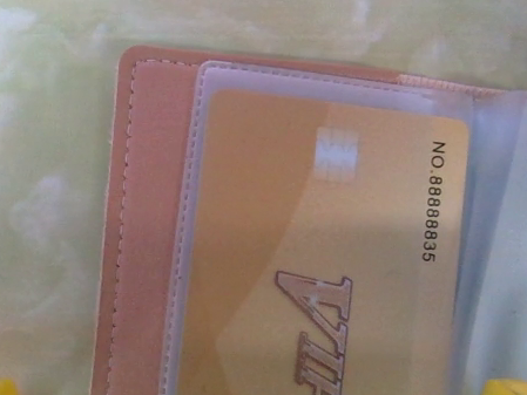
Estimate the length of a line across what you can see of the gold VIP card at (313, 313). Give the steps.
Real span: about 5.5 cm
Edges: (186, 298), (450, 329)
Apparent span = sqrt((450 - 186)^2 + (329 - 298)^2) = 266 px
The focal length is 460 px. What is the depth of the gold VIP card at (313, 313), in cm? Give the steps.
Distance = focal length * real span / apparent span = 460 * 5.5 / 266 = 9.5 cm
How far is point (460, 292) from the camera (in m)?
0.097
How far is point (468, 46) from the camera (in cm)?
10.7
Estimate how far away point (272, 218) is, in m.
0.095
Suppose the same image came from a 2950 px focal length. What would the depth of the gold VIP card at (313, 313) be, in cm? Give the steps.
Distance = focal length * real span / apparent span = 2950 * 5.5 / 266 = 61.0 cm
